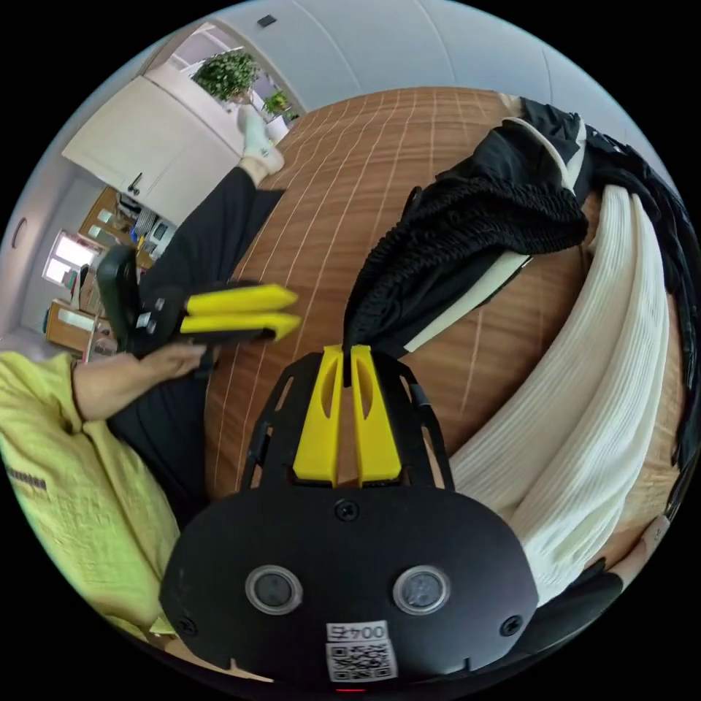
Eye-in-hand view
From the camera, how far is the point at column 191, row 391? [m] Around 0.298 m.
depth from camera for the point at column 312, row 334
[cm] It's roughly 21.7 cm from the lens.
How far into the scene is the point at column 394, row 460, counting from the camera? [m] It's about 0.063 m away.
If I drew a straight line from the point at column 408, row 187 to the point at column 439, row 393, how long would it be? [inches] Close to 9.9 in.
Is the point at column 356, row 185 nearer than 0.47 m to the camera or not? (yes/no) Yes.
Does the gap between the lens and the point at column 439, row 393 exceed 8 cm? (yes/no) Yes.
